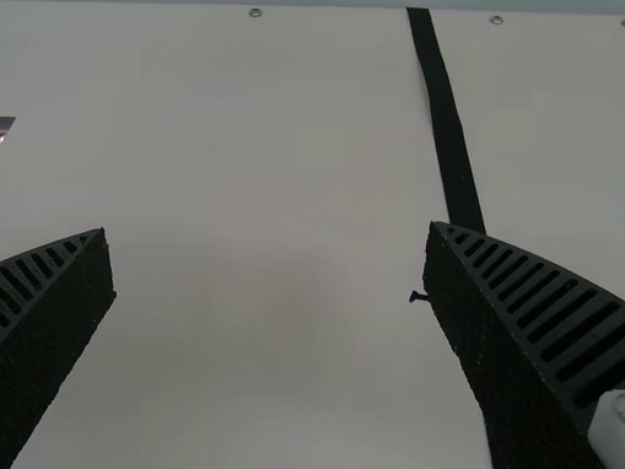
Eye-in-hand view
point column 22, row 114 observed depth: 40.8 cm.
camera range to point column 75, row 381: 26.6 cm.
point column 149, row 289 camera depth: 30.5 cm.
point column 26, row 182 range from camera: 35.9 cm.
point column 335, row 162 distance from lens: 38.1 cm.
point column 188, row 75 camera depth: 44.7 cm.
camera range to point column 387, row 23: 51.2 cm.
